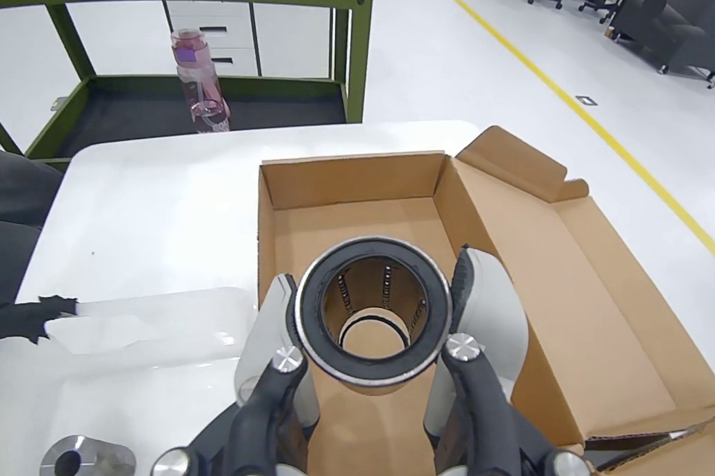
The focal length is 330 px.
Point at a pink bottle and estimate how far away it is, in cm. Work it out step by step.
Position in the image: (209, 110)
Endpoints: (182, 87), (216, 76)
Size in the image = √((216 - 182)² + (87 - 76)²) = 36 px
Real size ≈ 7.4 cm
Depth = focal length · real size / size in the image = 330 · 7.4 / 36 = 67.8 cm
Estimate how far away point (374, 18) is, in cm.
239.5
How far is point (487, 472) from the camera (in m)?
0.06
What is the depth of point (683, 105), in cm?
227.9
